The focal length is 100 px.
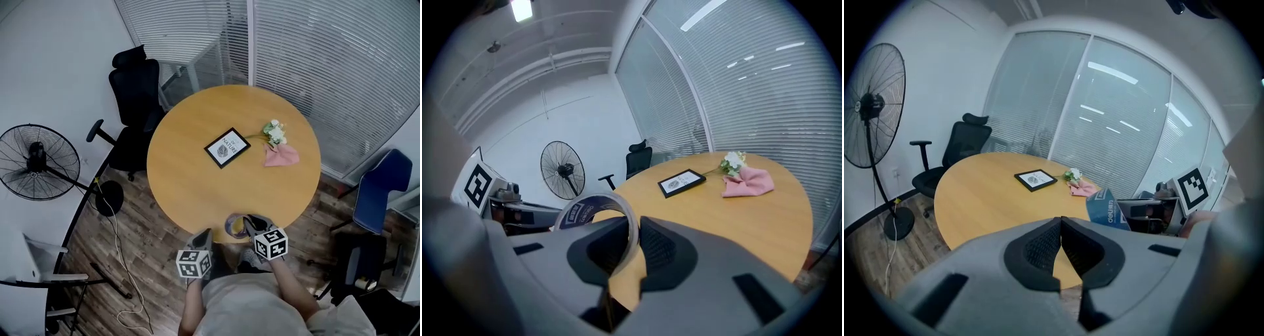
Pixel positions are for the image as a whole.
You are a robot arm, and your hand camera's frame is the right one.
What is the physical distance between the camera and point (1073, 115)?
903mm

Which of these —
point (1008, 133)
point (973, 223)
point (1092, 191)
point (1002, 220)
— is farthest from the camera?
point (1008, 133)

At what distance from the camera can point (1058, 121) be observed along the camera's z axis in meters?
0.956

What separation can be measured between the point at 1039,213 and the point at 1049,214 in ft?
0.125

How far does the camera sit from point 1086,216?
15.70 inches

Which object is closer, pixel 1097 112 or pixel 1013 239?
pixel 1013 239

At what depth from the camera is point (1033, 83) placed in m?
0.886

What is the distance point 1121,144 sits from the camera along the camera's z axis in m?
0.876

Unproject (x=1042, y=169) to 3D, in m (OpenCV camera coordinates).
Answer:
(-0.097, 0.006, 0.665)

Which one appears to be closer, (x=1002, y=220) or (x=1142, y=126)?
(x=1002, y=220)

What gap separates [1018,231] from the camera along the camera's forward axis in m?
0.075

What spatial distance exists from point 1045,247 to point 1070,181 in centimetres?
58.6

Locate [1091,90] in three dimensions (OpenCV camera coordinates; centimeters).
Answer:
(35.1, -77.9, 79.9)

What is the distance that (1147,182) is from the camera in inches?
35.25

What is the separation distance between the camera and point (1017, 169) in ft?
1.952

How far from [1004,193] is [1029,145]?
2.685 feet

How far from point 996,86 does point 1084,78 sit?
1.083 m
